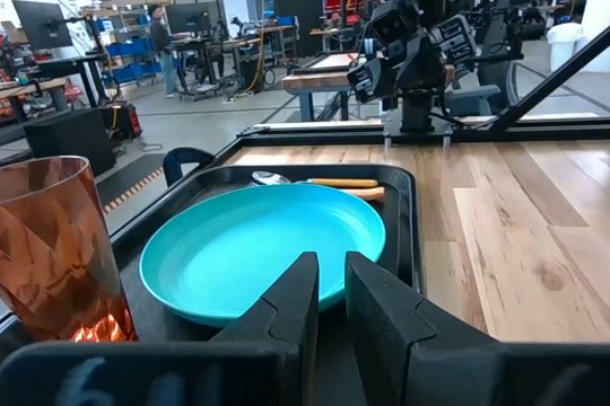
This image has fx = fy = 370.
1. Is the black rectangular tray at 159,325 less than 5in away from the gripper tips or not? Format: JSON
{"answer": false}
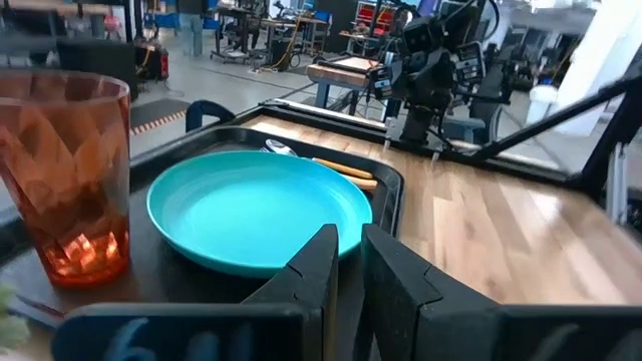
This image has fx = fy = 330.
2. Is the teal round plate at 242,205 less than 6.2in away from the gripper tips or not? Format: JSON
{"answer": false}
